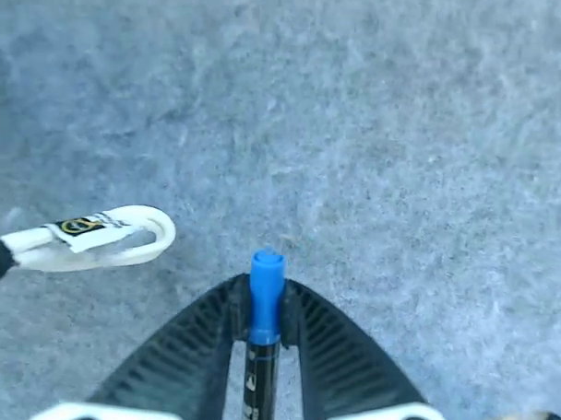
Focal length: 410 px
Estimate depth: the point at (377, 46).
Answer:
~197 mm.
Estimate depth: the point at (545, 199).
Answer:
~201 mm.
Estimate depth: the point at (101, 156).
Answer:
~235 mm.
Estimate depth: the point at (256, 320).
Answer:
~121 mm.
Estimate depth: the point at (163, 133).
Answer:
~225 mm.
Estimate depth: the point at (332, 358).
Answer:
~94 mm.
